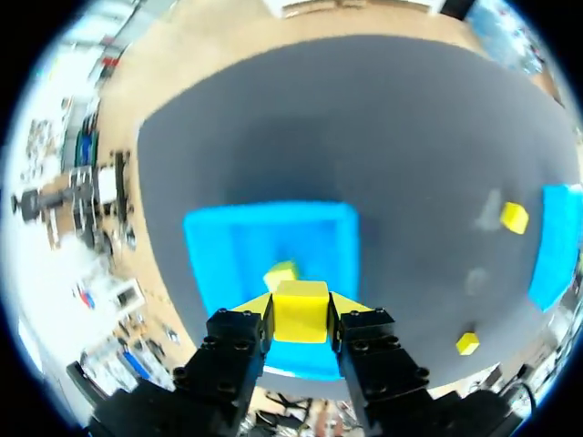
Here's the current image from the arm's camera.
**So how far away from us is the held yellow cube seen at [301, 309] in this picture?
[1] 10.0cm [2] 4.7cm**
1

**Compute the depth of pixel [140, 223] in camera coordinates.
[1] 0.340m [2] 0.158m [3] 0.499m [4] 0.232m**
1

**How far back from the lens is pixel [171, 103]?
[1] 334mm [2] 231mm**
2

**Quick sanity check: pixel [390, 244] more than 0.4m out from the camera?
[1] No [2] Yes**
1

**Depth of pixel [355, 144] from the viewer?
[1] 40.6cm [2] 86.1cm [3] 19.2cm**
3

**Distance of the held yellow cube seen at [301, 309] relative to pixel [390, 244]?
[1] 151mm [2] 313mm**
1

